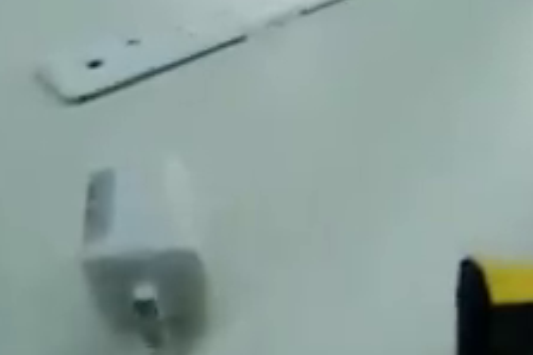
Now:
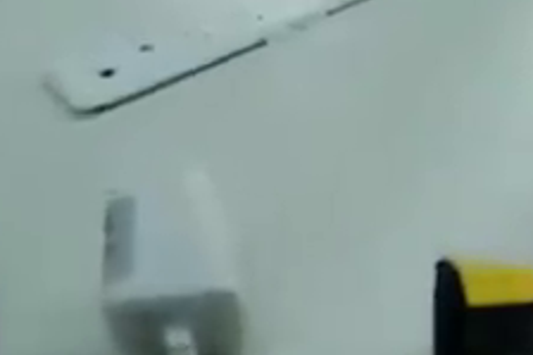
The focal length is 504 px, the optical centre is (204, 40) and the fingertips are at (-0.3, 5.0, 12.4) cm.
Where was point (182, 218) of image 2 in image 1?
[157, 201]
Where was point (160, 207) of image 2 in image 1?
[140, 191]
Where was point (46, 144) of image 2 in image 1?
[34, 134]
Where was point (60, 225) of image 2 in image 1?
[44, 209]
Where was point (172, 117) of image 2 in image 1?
[155, 108]
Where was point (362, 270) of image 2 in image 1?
[339, 255]
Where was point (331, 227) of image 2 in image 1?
[307, 214]
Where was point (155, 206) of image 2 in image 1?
[135, 190]
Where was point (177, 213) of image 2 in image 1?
[154, 197]
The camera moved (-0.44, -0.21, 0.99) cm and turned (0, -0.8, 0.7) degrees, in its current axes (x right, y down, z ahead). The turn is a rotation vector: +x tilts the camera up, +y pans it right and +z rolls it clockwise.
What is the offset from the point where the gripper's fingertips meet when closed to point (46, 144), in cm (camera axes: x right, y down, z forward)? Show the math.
Same point in image 1: (34, 134)
Lens distortion: small
With the camera's turn undone = (34, 134) rotated by (0, 0.8, -0.7) degrees = (43, 136)
Parallax in y = 136 - 144 = -8 px, too small to triangulate
Depth ≈ 23.3 cm
Right of the camera ≈ -7.7 cm
Down from the camera ≈ 5.1 cm
From the fingertips = (right, down, depth) - fingertips = (-7.7, 5.1, 23.3) - (-0.3, 5.0, 12.4) = (-7.4, 0.1, 10.9) cm
Between the fingers? no
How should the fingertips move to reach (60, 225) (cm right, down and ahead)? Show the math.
Same point in image 1: (44, 209)
Lens distortion: significant, but it mostly cancels in the depth
With the camera's turn undone = (44, 209) rotated by (0, 0.8, -0.7) degrees = (54, 210)
Parallax in y = 210 - 225 = -15 px
Pixels from centre = 210 - 40 = 170 px
Depth = (focal length * move down - pixels from centre * move ahead) / parallax = (504 * (-0.21) - 170 * 0.99) / (-15) = (-105.84 - 168.3) / (-15) = -274.14 / (-15) = 18.3 cm
Right of the camera ≈ -5.7 cm
Down from the camera ≈ 7.3 cm
From the fingertips = (right, down, depth) - fingertips = (-5.7, 7.3, 18.3) - (-0.3, 5.0, 12.4) = (-5.4, 2.3, 5.9) cm
Between the fingers? no
